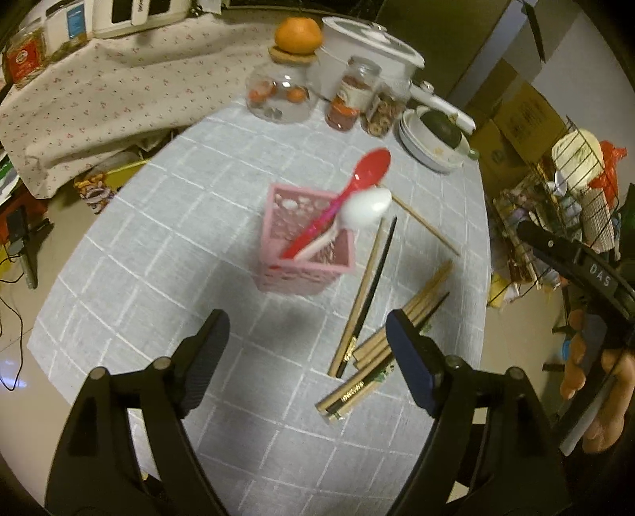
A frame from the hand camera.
In terms of distance from the camera, does the grey checked tablecloth near x=158, y=246 exceed the dark squash near x=442, y=127? Answer yes or no.
Answer: No
Out of point x=105, y=170 and the pink lattice holder near x=299, y=280, which one is the farther away?
Answer: point x=105, y=170
how far is the grey checked tablecloth near x=158, y=246 from the pink lattice holder near x=299, y=280 in real life
Answer in cm. A rough figure will do. Leave out the unit.
Answer: 17
I'm trying to tell which is farther from the camera, the white cooker near x=368, y=47 or the red spoon near x=349, y=190.
Answer: white cooker
Which has more distance from the camera: the white spoon near x=363, y=208 or point x=449, y=233?
Answer: point x=449, y=233
